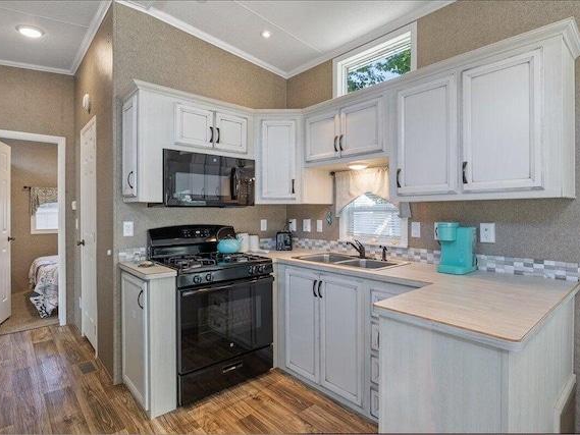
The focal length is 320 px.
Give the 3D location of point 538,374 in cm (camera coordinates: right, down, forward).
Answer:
(97, 61, 122)

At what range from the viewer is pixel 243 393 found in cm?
239

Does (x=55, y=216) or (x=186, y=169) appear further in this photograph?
(x=55, y=216)

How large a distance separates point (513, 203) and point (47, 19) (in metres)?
3.88

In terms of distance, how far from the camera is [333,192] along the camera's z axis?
3124 millimetres

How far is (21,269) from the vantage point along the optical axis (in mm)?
5495

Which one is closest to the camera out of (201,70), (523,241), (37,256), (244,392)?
(523,241)

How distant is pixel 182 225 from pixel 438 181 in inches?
80.6

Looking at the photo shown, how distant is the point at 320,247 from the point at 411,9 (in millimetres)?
2142

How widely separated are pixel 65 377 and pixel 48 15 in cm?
298

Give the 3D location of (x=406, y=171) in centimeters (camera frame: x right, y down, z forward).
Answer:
(78, -31, 213)

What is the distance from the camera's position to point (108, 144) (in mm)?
2675

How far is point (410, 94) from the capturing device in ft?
6.87

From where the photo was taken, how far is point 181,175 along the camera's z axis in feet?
8.18

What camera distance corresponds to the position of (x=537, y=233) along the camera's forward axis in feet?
6.11

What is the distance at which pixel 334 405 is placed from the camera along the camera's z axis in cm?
223

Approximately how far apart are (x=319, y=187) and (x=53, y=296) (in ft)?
12.1

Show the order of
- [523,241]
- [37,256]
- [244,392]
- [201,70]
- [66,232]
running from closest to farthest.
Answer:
[523,241], [244,392], [201,70], [66,232], [37,256]

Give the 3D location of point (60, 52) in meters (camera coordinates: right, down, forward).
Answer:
(-2.35, -1.70, 3.39)

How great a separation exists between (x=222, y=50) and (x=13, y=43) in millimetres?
1990

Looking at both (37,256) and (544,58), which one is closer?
(544,58)

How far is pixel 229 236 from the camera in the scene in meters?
3.04

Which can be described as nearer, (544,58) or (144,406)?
(544,58)
